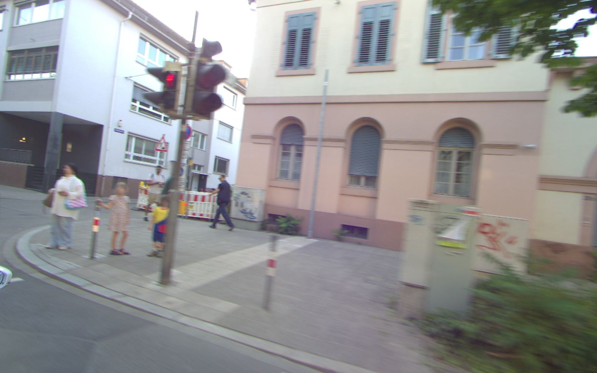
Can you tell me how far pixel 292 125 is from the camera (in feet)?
36.4

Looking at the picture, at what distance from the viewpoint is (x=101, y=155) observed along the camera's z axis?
701 inches

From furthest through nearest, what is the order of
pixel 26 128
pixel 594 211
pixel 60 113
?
pixel 26 128
pixel 60 113
pixel 594 211

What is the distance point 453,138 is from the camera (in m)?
9.20

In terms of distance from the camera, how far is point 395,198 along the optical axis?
30.5 feet

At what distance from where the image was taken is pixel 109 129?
17973mm

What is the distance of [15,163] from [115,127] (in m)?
6.44

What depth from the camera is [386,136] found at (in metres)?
9.45

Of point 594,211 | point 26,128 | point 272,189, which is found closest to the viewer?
point 594,211

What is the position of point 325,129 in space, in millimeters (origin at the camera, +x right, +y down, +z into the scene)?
(858, -2107, 10230)

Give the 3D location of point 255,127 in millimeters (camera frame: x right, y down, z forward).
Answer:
(-1621, -2364, 11243)

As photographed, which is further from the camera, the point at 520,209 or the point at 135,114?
the point at 135,114

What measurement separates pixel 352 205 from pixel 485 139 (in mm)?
4171

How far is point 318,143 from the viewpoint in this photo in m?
10.3

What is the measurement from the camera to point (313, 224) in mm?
9973

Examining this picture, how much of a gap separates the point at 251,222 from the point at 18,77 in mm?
18386

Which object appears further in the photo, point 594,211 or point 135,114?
point 135,114

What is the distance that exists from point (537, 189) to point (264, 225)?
801cm

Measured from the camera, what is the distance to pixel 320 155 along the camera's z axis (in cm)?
1007

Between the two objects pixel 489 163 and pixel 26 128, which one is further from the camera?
pixel 26 128

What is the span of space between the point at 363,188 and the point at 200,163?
19.0 metres

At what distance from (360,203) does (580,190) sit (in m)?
5.68

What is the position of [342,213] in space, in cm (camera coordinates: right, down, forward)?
(140, 60, 1017)
